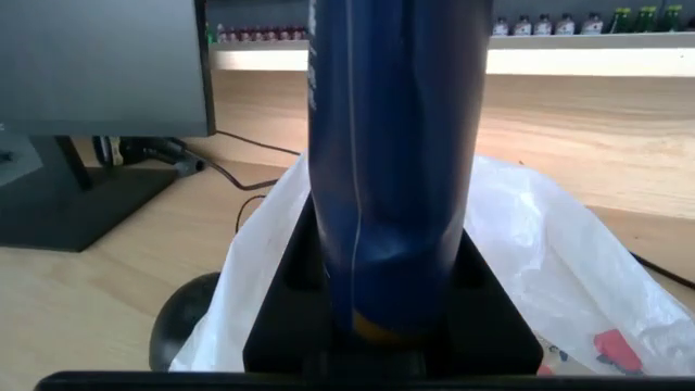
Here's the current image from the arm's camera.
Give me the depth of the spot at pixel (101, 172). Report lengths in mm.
Roughly 507 mm.
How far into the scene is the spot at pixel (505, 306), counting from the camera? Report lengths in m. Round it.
I'd say 0.07 m.
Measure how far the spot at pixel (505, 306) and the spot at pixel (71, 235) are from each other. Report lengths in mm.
Around 441 mm, point to point.
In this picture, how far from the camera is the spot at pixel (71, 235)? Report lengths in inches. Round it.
I'd estimate 15 in.
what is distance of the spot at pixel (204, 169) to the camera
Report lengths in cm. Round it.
52 cm.
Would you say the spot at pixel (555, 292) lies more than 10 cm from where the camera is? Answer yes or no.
yes
